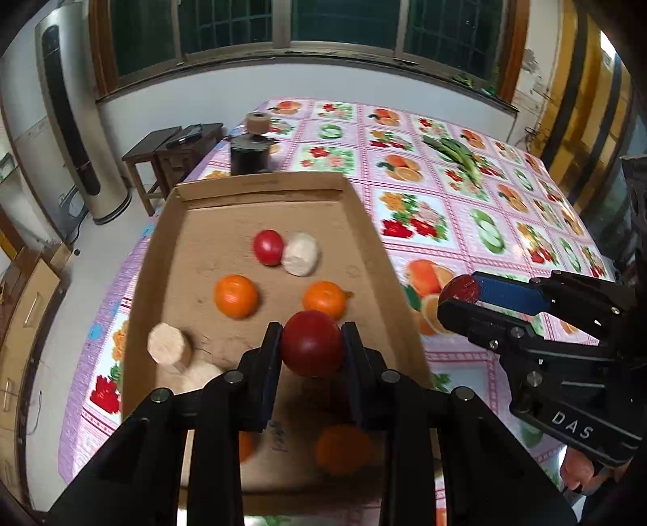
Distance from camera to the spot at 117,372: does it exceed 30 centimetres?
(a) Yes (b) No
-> (b)
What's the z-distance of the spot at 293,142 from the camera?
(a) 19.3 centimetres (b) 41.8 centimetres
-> (b)
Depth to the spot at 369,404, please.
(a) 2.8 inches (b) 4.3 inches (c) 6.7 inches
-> (a)
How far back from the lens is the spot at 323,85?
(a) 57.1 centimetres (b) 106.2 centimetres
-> (b)
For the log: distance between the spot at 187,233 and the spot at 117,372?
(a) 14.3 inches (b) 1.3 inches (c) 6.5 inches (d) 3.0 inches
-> (c)
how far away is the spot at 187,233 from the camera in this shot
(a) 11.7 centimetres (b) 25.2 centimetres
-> (b)
